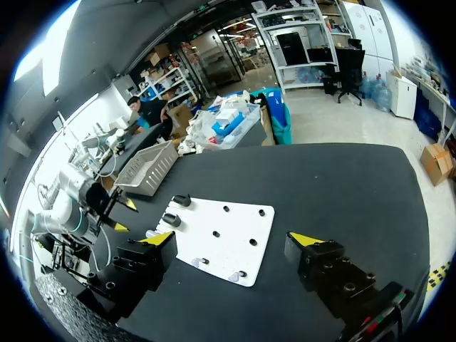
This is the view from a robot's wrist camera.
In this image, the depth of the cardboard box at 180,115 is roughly 2.60 m.
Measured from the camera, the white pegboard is 0.28 m away.
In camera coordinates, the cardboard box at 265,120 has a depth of 1.07 m.
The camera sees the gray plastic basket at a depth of 0.68 m.
